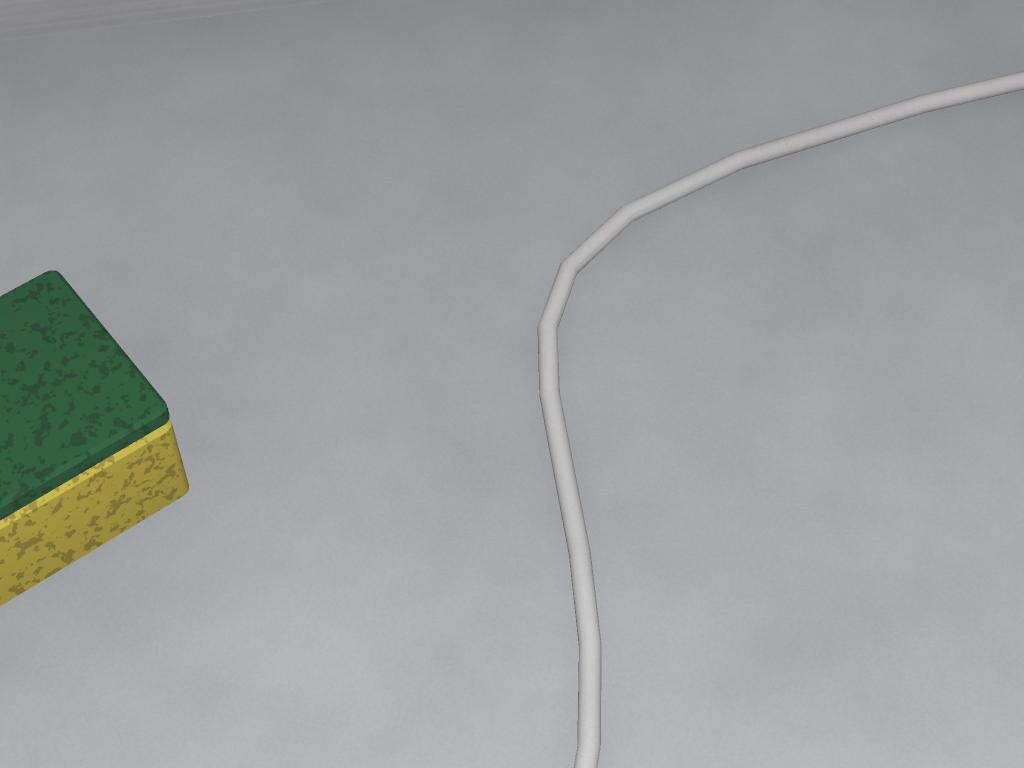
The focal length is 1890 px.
what is distance between the spot at pixel (76,7) and the spot at pixel (456,261)
[cm] Answer in a sentence.
Answer: Between the spot at pixel (76,7) and the spot at pixel (456,261), the distance is 14.8 centimetres.
What's the distance from my viewpoint to the spot at pixel (882,19) in cm? Answer in a sentence.
Answer: The spot at pixel (882,19) is at a depth of 57.0 centimetres.
Can you tell if the spot at pixel (76,7) is closer to the camera than the spot at pixel (34,667)? Yes or no?
Answer: no
Determine whether the spot at pixel (36,563) or the spot at pixel (41,37) is closer to the camera. Answer in a sentence.
Answer: The spot at pixel (36,563) and the spot at pixel (41,37) differ in depth, and the closer of them is the spot at pixel (36,563).
Quick sanity check: the spot at pixel (566,527) more than 30 centimetres out from the camera? Yes or no?
Answer: yes
Compute the depth of the spot at pixel (456,261) in camera coordinates. [cm] Answer in a sentence.
Answer: The spot at pixel (456,261) sits 51.5 centimetres from the camera.
